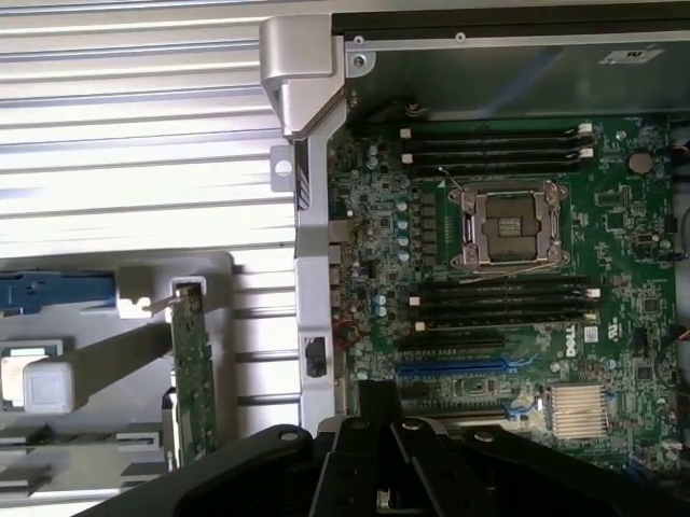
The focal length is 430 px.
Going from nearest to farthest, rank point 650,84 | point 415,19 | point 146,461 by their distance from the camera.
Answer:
point 415,19 → point 650,84 → point 146,461

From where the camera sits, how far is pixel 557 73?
0.872 ft

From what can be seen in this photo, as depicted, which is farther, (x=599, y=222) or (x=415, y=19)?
(x=599, y=222)

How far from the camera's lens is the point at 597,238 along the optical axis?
35.8 cm

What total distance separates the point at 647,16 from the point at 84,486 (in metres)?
0.528

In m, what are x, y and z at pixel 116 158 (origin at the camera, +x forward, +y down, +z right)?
(0.377, -0.093, -0.204)

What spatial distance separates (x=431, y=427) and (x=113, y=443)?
340 millimetres

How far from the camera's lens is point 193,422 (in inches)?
12.65

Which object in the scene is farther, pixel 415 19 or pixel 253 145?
pixel 253 145

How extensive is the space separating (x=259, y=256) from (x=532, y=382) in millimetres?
259

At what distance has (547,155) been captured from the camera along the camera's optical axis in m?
0.354

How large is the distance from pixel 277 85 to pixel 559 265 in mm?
272

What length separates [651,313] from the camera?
36.1 cm

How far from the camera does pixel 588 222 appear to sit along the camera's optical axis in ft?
1.174

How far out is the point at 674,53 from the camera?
24.2 centimetres

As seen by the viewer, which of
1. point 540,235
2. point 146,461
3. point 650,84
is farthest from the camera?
point 146,461

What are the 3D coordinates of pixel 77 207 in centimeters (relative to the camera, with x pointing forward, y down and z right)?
(37.7, -5.0, -24.0)

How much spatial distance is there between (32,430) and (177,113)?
0.302 meters

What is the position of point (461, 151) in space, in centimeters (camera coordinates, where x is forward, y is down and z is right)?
(35.4, -9.3, 9.7)

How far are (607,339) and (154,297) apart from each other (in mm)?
393

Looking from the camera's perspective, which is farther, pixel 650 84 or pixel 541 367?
pixel 541 367

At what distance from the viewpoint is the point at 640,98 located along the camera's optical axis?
0.322 metres

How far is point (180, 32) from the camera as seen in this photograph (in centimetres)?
37.4
